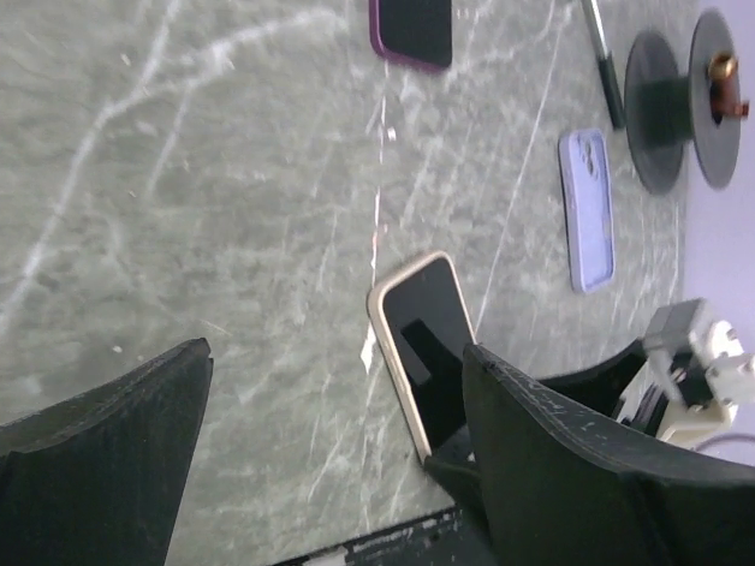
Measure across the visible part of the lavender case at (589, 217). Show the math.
Real size ≈ 15.7 cm
Endpoints: (581, 130), (596, 289)
Size in the image = sqrt((596 - 581)^2 + (289 - 130)^2) = 160 px
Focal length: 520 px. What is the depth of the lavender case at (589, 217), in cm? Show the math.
Depth = focal length * real size / size in the image = 520 * 15.7 / 160 = 51.0 cm
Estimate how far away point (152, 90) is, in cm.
23.2
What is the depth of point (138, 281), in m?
0.23
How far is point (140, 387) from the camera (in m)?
0.10
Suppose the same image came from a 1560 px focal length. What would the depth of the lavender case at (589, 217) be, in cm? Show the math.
Depth = focal length * real size / size in the image = 1560 * 15.7 / 160 = 153.1 cm
